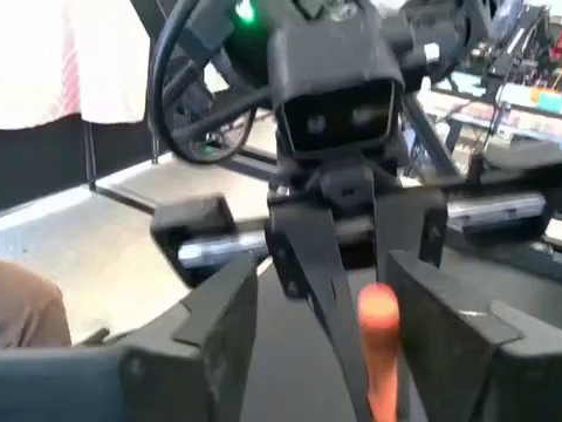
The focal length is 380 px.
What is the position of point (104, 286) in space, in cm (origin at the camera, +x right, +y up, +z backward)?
(-70.3, -30.1, -152.4)

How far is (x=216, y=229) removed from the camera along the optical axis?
0.177 m

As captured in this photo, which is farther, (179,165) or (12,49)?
(179,165)

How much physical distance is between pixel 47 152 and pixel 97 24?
2.282 ft

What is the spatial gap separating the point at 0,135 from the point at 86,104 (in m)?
0.409

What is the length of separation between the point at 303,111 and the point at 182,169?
2564 millimetres

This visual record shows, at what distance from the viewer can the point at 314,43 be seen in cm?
14.2

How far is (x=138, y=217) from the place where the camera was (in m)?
2.018

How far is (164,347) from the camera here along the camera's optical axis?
6.1 centimetres

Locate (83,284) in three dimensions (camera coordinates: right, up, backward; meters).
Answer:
(-0.785, -0.291, -1.519)

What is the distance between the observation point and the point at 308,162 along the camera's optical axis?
0.562 ft

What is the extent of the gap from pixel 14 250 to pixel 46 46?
925 mm

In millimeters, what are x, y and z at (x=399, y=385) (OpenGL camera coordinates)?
(36, -52, -115)

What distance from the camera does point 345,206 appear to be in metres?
0.168

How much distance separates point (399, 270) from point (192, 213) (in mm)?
100

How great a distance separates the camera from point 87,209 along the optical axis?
2.022 m

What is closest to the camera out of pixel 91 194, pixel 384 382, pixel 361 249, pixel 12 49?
pixel 384 382

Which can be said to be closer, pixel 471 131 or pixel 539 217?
pixel 539 217

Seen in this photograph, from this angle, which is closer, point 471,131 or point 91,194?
point 471,131

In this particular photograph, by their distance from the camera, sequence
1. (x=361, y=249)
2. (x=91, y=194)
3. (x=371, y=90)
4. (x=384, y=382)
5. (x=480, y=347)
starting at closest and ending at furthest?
(x=480, y=347)
(x=384, y=382)
(x=371, y=90)
(x=361, y=249)
(x=91, y=194)

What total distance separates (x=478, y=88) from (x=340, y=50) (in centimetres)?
179.0

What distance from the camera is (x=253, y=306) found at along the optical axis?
3.73 inches

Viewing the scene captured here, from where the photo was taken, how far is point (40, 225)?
184.7 centimetres
